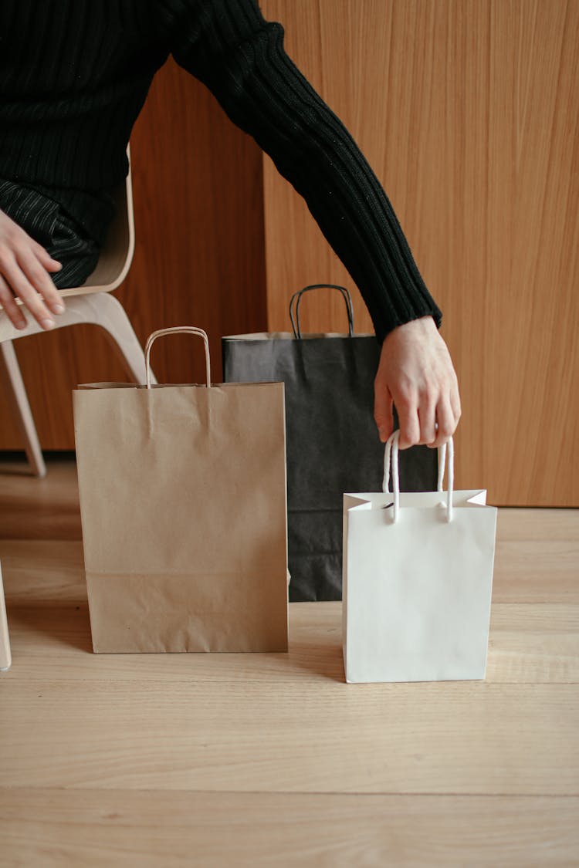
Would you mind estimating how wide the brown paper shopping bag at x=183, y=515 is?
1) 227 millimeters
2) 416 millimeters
1) 227 millimeters
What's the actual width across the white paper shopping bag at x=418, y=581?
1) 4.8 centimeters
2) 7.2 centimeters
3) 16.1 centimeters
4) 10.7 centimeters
3) 16.1 centimeters
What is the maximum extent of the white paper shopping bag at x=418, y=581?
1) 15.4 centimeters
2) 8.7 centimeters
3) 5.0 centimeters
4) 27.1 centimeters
4) 27.1 centimeters
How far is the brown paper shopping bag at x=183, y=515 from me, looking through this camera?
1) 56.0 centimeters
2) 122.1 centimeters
2) 122.1 centimeters
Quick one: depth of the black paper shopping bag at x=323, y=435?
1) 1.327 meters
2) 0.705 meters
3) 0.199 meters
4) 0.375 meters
1) 1.327 meters
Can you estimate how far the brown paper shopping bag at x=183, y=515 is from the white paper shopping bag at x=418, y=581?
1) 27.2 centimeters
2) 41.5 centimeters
1) 27.2 centimeters
